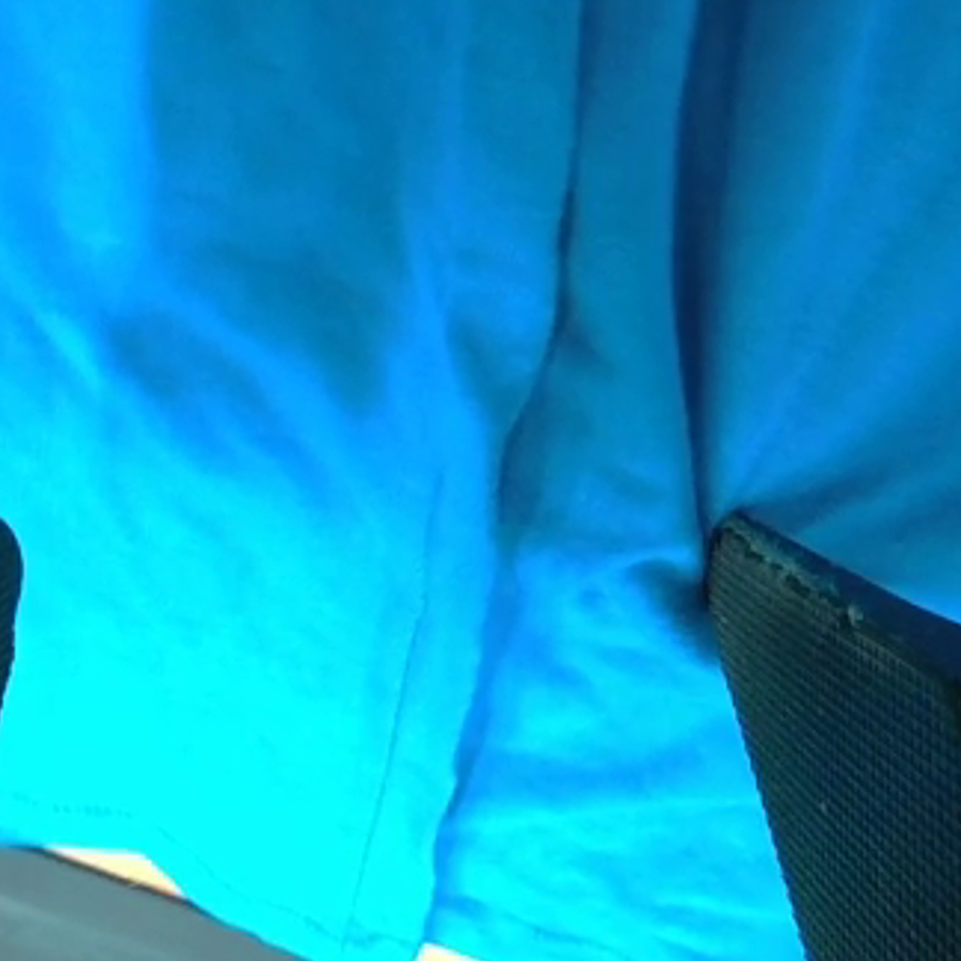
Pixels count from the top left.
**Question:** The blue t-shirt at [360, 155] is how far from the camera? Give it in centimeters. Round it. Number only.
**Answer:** 12

